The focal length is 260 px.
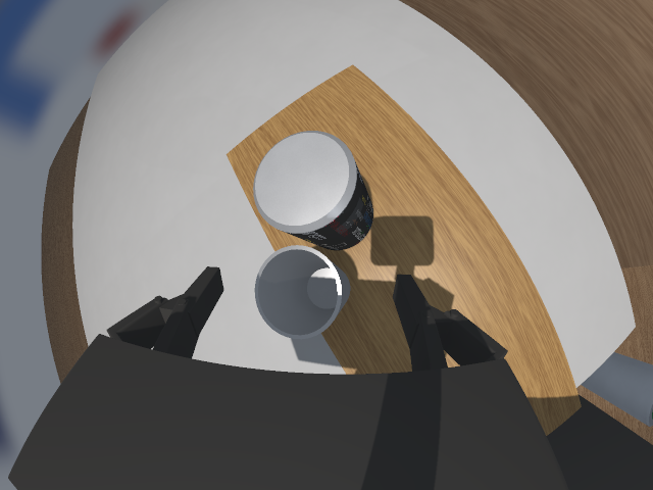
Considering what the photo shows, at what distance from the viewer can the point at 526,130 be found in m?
0.22

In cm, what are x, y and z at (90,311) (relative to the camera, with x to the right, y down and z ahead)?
(-55.6, 15.7, 40.7)

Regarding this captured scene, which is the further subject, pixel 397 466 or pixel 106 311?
pixel 106 311

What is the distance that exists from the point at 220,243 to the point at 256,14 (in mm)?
490

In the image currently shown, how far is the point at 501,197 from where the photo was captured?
220 mm

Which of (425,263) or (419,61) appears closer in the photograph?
(425,263)

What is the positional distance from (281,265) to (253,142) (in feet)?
0.64

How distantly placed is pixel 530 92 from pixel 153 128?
769 millimetres

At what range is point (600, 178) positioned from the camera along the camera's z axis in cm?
26.5

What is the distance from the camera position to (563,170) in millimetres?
198

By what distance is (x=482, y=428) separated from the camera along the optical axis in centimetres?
4.2

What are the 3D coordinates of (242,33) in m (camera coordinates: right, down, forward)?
(-0.169, -0.425, 0.371)

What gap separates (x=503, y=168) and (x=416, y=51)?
199 millimetres

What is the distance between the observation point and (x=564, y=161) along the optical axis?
0.649 feet

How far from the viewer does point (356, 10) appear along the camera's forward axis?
30.4 centimetres

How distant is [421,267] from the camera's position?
0.773ft

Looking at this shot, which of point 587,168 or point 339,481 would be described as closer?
point 339,481
